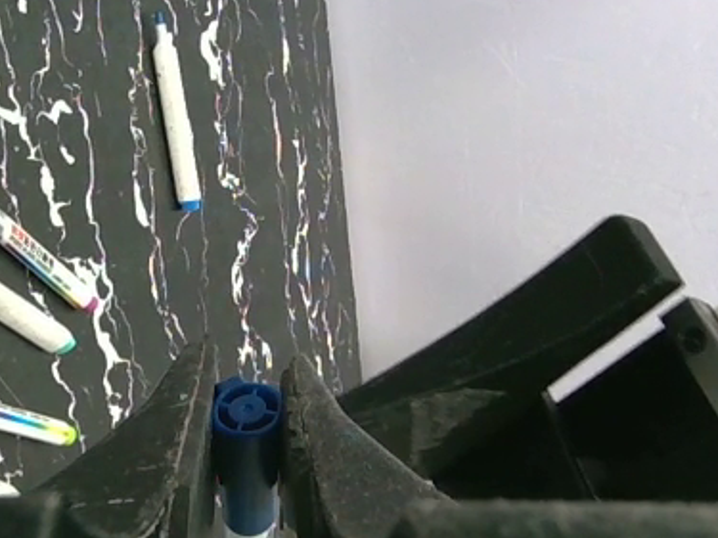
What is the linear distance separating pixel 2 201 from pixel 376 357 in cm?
54.8

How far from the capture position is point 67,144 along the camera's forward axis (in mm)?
333

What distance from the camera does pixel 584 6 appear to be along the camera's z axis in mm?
667

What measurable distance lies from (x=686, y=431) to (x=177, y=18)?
0.358 m

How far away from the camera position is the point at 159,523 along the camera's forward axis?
6.4cm

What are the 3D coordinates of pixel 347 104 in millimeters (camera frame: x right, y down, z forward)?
(-13, -160, 734)

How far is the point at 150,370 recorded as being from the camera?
0.402m

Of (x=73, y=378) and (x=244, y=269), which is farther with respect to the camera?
(x=244, y=269)

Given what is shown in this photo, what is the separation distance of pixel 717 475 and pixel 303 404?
0.104 m

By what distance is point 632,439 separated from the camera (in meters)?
0.188

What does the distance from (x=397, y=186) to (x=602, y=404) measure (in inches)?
22.26

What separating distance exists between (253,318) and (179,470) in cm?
45.0

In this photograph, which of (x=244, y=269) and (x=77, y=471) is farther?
(x=244, y=269)

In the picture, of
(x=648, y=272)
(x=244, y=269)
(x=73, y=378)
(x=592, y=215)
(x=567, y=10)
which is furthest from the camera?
(x=592, y=215)

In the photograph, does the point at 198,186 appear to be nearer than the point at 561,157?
Yes

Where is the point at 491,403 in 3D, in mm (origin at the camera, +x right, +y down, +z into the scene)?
(32, 33, 189)

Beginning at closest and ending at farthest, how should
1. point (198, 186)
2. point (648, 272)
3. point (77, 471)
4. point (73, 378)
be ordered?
point (77, 471) < point (648, 272) < point (73, 378) < point (198, 186)

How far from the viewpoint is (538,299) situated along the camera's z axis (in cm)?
19.2

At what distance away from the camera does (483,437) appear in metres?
0.201

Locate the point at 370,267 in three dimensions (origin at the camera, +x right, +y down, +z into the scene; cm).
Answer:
(1.0, -0.2, 78.0)

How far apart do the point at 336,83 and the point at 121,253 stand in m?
0.399

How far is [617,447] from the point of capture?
19.0 centimetres

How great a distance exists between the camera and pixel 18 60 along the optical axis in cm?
30.2
